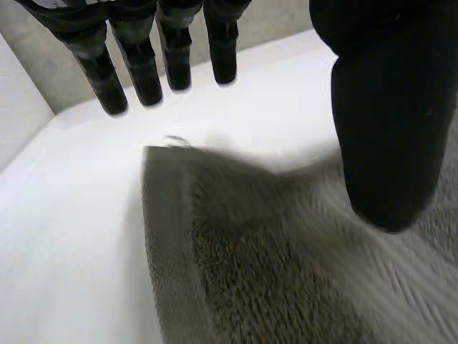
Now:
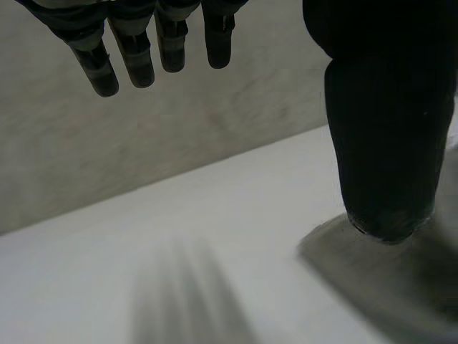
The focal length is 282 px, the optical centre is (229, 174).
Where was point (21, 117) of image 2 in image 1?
out of view
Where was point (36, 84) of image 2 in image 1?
out of view
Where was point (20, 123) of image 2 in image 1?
out of view
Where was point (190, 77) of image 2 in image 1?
out of view
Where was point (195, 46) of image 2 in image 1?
out of view
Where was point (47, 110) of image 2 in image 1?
out of view
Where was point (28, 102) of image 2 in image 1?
out of view
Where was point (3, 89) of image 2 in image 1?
out of view
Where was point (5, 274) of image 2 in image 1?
[99, 134]
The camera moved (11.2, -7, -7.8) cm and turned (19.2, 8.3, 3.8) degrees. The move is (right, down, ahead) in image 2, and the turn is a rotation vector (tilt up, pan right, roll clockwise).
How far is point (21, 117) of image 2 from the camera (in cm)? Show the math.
In image 1: out of view, so can't triangulate
Depth by eye: about 58.1 cm
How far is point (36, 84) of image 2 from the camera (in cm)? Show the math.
In image 1: out of view, so can't triangulate
Depth by eye: about 57.6 cm
